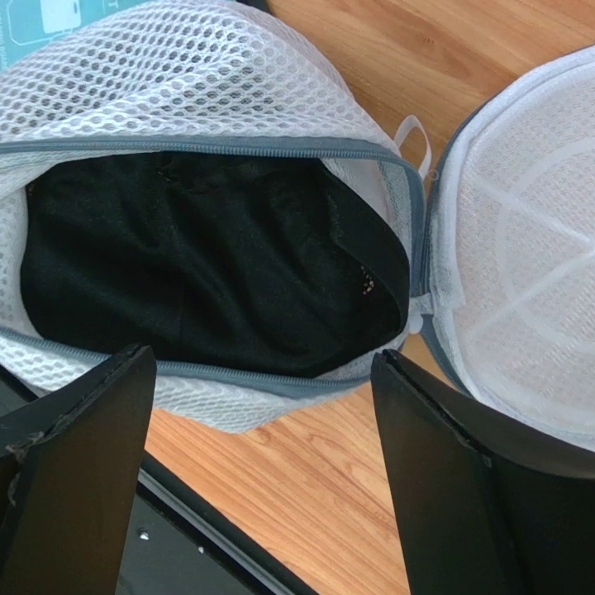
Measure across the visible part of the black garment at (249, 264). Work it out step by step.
Actual size ≈ 14.1 cm
Endpoints: (24, 253), (408, 273)
Apparent size = sqrt((408 - 24)^2 + (273 - 253)^2) = 385 px
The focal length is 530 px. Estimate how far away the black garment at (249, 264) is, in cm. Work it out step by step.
Distance = focal length * actual size / apparent size = 530 * 14.1 / 385 = 19.4 cm
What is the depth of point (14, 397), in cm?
34.5
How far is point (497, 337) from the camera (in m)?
0.25
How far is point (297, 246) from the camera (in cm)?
19.4
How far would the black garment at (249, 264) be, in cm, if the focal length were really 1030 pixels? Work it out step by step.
Distance = focal length * actual size / apparent size = 1030 * 14.1 / 385 = 37.7 cm
